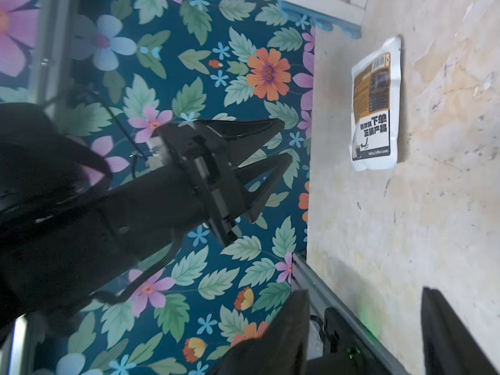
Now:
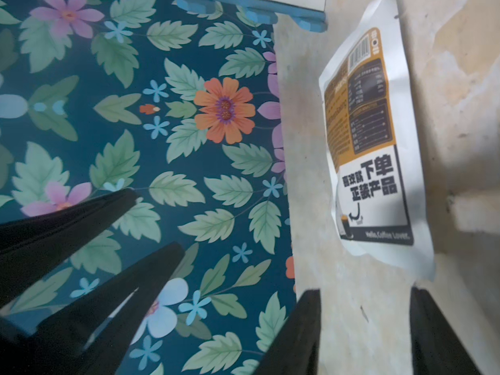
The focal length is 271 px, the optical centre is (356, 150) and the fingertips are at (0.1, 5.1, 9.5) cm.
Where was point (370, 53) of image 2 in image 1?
[384, 64]
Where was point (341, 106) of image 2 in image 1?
[364, 88]
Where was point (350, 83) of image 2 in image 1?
[372, 77]
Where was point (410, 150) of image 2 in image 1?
[395, 114]
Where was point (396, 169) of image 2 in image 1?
[388, 121]
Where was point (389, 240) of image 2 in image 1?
[379, 155]
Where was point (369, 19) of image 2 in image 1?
[386, 46]
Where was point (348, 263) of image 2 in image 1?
[353, 179]
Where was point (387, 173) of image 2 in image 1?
[383, 122]
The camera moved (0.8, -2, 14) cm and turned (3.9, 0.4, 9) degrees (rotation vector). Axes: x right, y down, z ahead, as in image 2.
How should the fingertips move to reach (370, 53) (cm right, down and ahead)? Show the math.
Same point in image 1: (384, 64)
Lens distortion: small, but non-square pixels can throw off triangulation
Depth ≈ 13.4 cm
Right of the camera ≈ 0.7 cm
Down from the camera ≈ -4.5 cm
Offset = (right, down, depth) - fingertips = (0.7, -4.5, 13.4) - (0.1, 5.1, 9.5) = (0.6, -9.6, 3.9) cm
Between the fingers? no
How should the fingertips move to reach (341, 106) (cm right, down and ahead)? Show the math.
Same point in image 1: (364, 88)
Lens distortion: small, but non-square pixels can throw off triangulation
Depth ≈ 15.9 cm
Right of the camera ≈ -0.9 cm
Down from the camera ≈ -2.4 cm
Offset = (right, down, depth) - fingertips = (-0.9, -2.4, 15.9) - (0.1, 5.1, 9.5) = (-1.0, -7.5, 6.4) cm
Between the fingers? no
